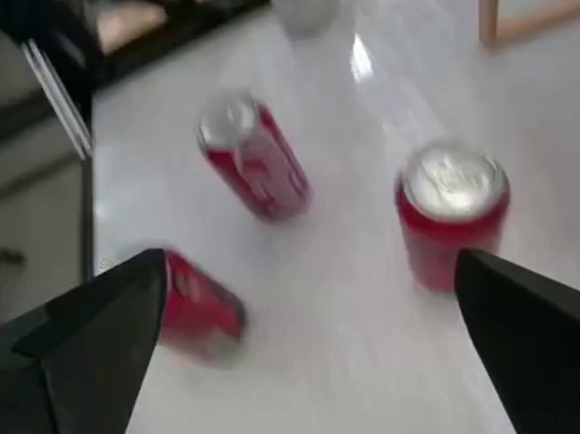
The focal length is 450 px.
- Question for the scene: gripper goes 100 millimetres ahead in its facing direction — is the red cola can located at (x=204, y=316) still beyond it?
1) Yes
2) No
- 1) Yes
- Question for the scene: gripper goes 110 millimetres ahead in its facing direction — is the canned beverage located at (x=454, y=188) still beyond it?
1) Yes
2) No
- 1) Yes
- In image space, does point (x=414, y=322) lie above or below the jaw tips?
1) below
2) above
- 1) below
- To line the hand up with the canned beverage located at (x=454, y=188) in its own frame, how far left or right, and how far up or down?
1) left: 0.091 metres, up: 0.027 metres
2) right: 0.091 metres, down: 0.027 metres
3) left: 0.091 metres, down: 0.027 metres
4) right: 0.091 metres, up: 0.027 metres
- 2) right: 0.091 metres, down: 0.027 metres
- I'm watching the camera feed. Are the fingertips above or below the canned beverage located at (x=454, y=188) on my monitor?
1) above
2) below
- 2) below
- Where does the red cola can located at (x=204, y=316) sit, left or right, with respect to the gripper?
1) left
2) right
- 1) left
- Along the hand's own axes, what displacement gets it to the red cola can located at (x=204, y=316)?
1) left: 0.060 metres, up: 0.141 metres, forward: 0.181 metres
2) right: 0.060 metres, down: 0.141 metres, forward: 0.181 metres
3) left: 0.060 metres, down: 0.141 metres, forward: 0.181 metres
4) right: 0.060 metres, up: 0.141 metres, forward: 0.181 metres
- 3) left: 0.060 metres, down: 0.141 metres, forward: 0.181 metres
